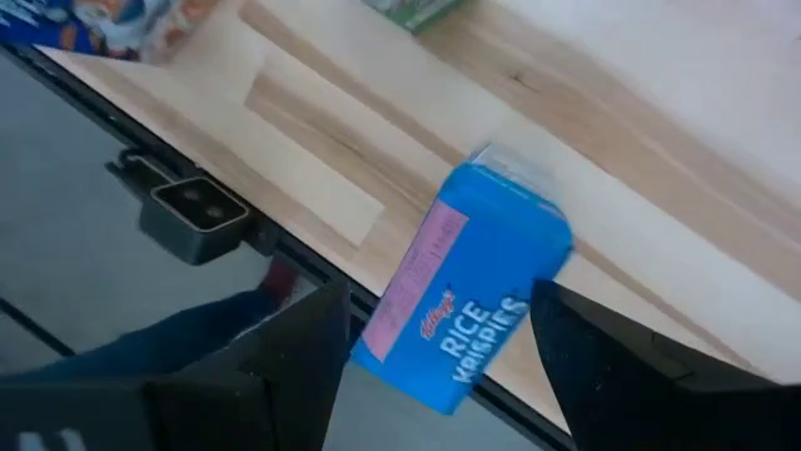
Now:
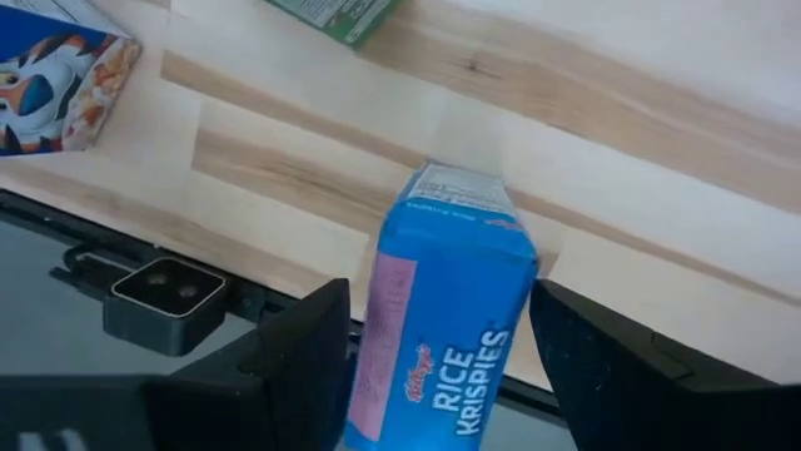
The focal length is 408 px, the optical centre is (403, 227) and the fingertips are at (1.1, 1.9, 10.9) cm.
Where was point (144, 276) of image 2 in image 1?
[181, 189]
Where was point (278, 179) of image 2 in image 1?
[316, 134]
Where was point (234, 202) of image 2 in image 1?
[273, 144]
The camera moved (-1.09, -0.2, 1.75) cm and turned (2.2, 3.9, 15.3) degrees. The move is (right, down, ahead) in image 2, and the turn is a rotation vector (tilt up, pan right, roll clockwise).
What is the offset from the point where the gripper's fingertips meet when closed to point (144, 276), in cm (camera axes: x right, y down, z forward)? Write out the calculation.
Same point in image 1: (181, 189)
Lens distortion: small
Corrected for the turn = (181, 189) rotated by (-2.2, -3.9, -15.3) degrees = (144, 269)
Disparity in y = 269 - 276 = -7 px, too small to triangulate
Depth: about 21.6 cm
Right of the camera: about -13.9 cm
Down from the camera: about 2.6 cm
Offset = (right, down, depth) - fingertips = (-13.9, 2.6, 21.6) - (1.1, 1.9, 10.9) = (-15.0, 0.7, 10.7) cm
Is that point where the fingertips would close? no
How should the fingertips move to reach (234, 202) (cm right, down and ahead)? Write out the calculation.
Same point in image 1: (273, 144)
Lens distortion: small
Corrected for the turn = (273, 144) rotated by (-2.2, -3.9, -15.3) degrees = (227, 200)
Disparity in x = 227 - 234 = -7 px, too small to triangulate
Depth: about 23.5 cm
Right of the camera = (x - centre x) * depth / focal length = (234 - 403) * 23.5 / 408 = -9.7 cm
Down from the camera = (y - centre y) * depth / focal length = (202 - 227) * 23.5 / 408 = -1.4 cm
Offset = (right, down, depth) - fingertips = (-9.7, -1.4, 23.5) - (1.1, 1.9, 10.9) = (-10.8, -3.3, 12.6) cm
Is that point where the fingertips would close? no
